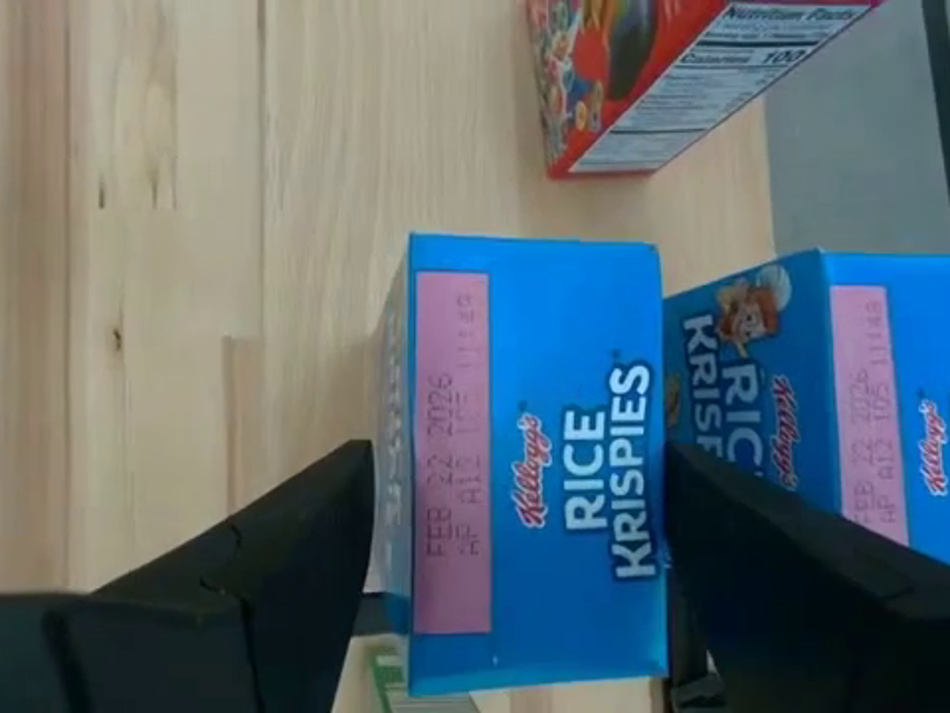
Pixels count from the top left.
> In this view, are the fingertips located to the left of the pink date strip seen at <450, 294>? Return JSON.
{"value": false}
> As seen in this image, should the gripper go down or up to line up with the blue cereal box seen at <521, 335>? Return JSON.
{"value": "up"}
